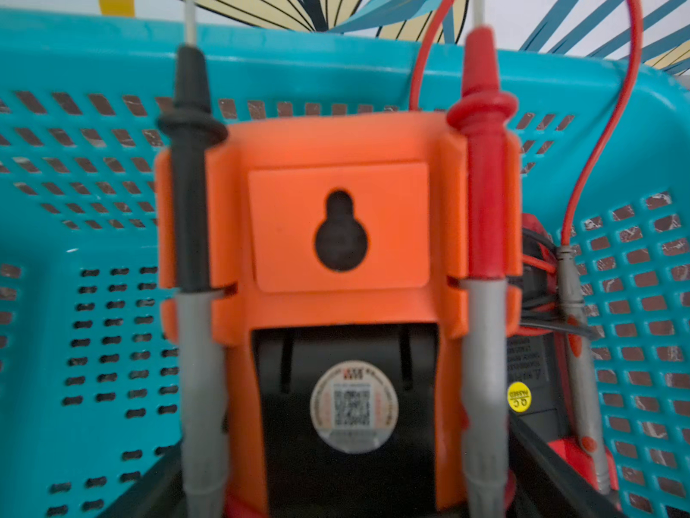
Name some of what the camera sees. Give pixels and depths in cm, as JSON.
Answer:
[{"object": "orange multimeter", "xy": [337, 147], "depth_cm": 6.2}, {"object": "teal basket", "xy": [78, 59], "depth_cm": 9.1}]

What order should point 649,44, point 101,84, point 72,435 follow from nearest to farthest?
point 101,84 < point 72,435 < point 649,44

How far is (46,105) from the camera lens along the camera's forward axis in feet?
0.331

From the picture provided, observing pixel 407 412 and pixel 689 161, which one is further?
pixel 689 161

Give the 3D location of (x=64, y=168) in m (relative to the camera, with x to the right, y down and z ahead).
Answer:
(-0.119, -0.036, 0.128)

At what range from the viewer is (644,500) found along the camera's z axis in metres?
0.131

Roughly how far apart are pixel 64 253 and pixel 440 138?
20.8 cm

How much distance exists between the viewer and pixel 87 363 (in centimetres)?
16.0

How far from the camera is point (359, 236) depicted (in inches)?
2.47

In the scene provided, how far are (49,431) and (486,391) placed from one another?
20.7cm

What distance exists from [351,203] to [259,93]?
70 mm

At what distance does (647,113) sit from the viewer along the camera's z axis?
0.397 ft

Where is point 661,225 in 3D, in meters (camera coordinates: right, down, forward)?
(0.147, -0.015, 0.127)

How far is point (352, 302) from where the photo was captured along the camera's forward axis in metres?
0.065

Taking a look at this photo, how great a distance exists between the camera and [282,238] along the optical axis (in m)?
0.063

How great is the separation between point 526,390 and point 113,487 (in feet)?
0.673

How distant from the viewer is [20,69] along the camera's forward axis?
91mm

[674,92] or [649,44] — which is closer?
[674,92]
